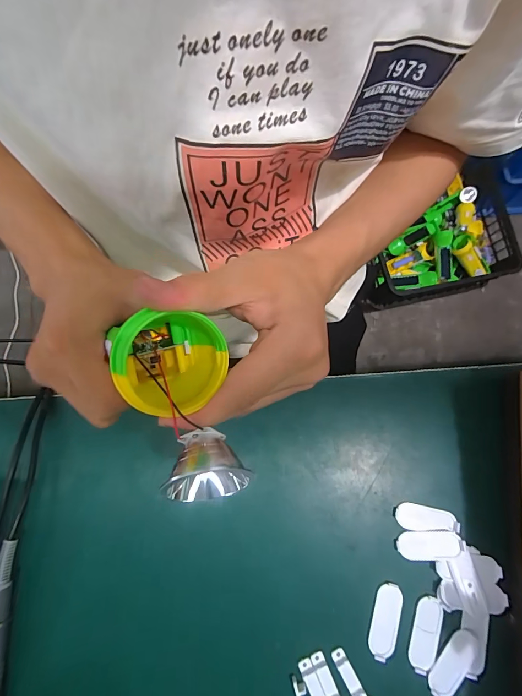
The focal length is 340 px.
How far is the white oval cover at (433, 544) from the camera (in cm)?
26.9
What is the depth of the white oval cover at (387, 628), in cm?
25.7
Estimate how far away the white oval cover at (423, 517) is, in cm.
27.5
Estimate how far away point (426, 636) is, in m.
0.254
